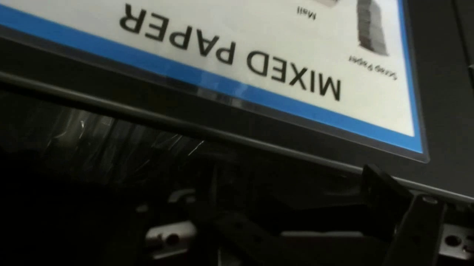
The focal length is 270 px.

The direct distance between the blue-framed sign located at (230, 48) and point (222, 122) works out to 5.1 centimetres.
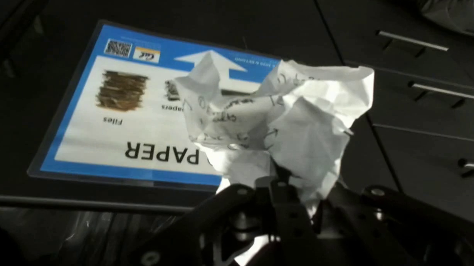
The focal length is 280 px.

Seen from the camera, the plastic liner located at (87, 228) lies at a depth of 49.7 centimetres.
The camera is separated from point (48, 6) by 35.7 centimetres.
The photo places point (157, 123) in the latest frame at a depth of 28.8 centimetres.
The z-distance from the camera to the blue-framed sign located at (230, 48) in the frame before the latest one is 17.1 centimetres.
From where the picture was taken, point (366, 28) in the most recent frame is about 57.4 centimetres away.
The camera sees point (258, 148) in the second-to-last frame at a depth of 16.0 centimetres.
